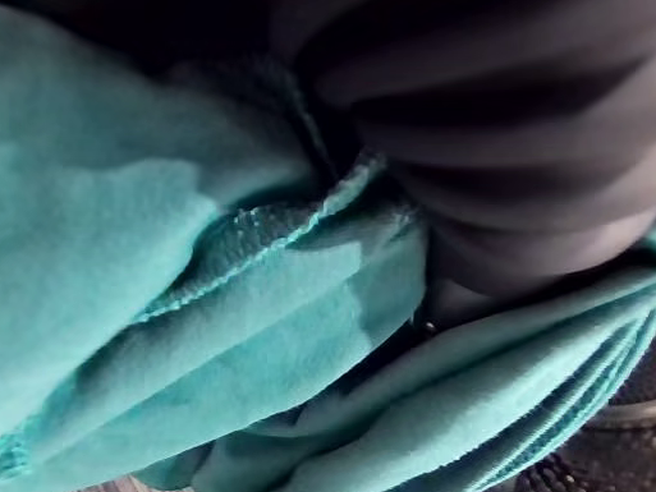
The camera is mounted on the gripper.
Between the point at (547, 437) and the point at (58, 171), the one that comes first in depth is the point at (58, 171).
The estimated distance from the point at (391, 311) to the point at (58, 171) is six centimetres.
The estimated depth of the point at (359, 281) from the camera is seven centimetres.
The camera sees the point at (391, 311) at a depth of seven centimetres.
